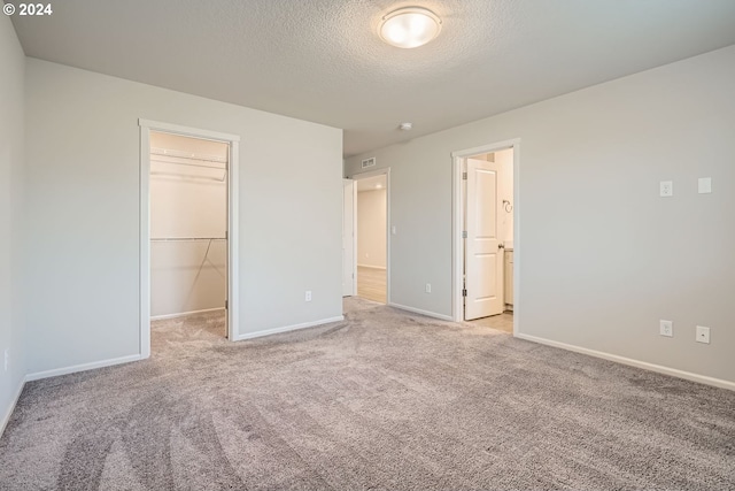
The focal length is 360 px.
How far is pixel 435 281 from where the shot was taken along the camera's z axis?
4727 mm

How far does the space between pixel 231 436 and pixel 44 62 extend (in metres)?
3.07

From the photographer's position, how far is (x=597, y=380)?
271 centimetres

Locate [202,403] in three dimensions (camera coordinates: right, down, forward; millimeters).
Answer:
(-1068, 1020, 2324)

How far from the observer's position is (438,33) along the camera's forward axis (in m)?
2.30

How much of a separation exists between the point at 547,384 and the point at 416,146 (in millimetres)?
3385

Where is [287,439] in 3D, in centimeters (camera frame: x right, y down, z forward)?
(-43, 103, 191)

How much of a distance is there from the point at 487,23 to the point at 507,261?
3563 millimetres

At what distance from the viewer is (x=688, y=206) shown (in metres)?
2.69

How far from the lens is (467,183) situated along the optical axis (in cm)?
448

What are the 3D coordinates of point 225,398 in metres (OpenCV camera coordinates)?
(-0.95, 1.02, 2.39)

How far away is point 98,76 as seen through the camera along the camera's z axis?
2932 millimetres

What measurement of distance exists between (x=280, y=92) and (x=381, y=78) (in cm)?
98

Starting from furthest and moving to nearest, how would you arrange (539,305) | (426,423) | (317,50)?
(539,305) → (317,50) → (426,423)

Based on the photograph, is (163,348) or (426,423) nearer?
(426,423)

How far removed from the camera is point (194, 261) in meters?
4.96

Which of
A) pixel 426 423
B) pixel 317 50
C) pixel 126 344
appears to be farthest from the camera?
pixel 126 344

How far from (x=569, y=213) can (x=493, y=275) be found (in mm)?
1623

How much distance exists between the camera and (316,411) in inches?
88.0

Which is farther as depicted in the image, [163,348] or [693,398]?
[163,348]

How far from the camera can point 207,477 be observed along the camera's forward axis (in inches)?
63.0

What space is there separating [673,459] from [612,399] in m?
0.66

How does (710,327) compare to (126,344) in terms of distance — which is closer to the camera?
(710,327)
